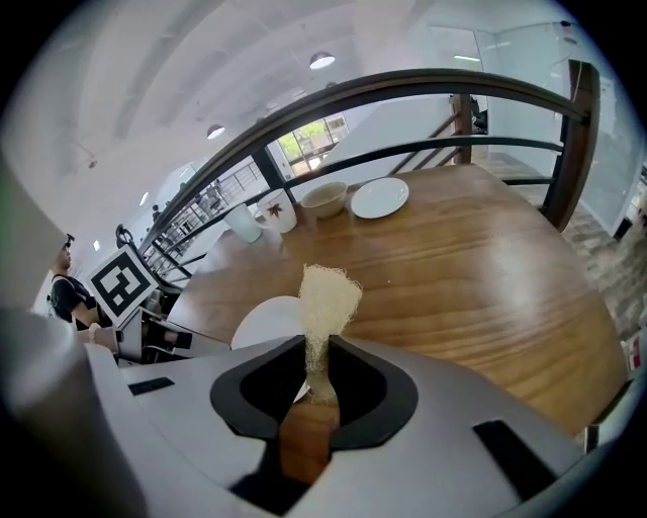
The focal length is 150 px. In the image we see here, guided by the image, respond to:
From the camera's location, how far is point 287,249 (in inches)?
13.11

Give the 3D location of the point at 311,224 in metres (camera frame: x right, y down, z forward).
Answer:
(-0.026, -0.086, 0.366)

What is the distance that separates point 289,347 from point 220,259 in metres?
0.480

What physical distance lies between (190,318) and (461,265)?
56.1cm

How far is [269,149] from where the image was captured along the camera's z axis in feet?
1.509

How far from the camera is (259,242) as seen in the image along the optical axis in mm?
409

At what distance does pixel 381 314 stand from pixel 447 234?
0.167 metres

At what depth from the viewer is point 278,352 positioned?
0.250 ft

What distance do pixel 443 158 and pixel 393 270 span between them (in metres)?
2.003

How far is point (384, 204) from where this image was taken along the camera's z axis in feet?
0.986

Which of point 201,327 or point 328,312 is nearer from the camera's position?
point 328,312

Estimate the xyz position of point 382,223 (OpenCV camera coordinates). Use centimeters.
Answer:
(11.3, -6.9, 27.4)

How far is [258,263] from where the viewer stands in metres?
0.341

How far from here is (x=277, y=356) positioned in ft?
0.237

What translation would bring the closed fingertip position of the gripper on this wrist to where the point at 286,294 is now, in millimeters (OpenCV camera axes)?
(-53, 5, 139)

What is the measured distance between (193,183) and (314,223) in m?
0.620

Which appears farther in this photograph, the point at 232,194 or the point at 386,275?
the point at 232,194

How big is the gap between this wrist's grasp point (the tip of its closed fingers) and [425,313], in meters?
0.131

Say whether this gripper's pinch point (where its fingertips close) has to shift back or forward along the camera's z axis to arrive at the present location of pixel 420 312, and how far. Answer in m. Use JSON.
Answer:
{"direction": "forward", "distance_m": 0.047}

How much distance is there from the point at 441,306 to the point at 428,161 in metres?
1.948

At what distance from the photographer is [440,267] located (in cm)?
17.5

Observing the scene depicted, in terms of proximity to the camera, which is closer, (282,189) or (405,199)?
(405,199)

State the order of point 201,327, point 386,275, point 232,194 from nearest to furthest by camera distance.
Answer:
point 386,275 < point 201,327 < point 232,194

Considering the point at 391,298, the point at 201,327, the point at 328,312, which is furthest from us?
the point at 201,327

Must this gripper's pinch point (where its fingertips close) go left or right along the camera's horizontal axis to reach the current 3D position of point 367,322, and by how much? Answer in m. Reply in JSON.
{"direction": "right", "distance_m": 0.060}

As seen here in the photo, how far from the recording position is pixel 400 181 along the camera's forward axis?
0.319 meters

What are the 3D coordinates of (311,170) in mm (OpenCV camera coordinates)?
(-38, -312, 492)
